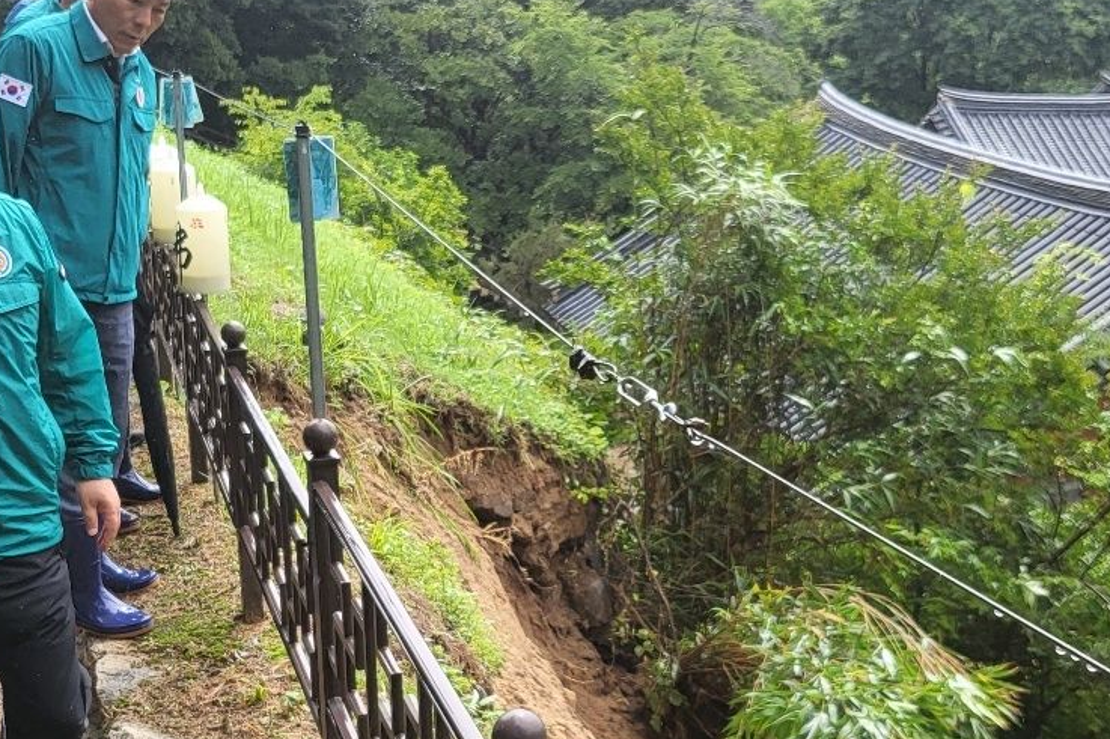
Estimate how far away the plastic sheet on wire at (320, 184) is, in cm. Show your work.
Edges: (312, 136), (319, 221)
Physical span ≈ 30.4 cm
Span in pixels = √((319 − 312)² + (221 − 136)²) = 85 px
Focal length ≈ 1530 px
Depth = focal length × physical span ÷ span in pixels = 1530 × 30.4 ÷ 85 = 547.2 cm
